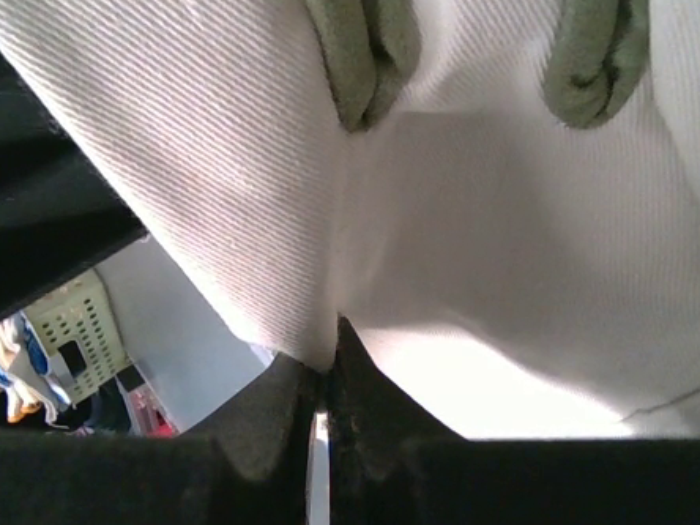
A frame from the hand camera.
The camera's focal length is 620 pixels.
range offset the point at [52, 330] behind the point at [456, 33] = 54.5cm.
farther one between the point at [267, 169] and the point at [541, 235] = The point at [541, 235].
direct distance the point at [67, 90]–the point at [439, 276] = 8.7cm.
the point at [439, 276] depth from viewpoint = 14.0cm.
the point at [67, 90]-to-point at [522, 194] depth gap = 3.8cm.
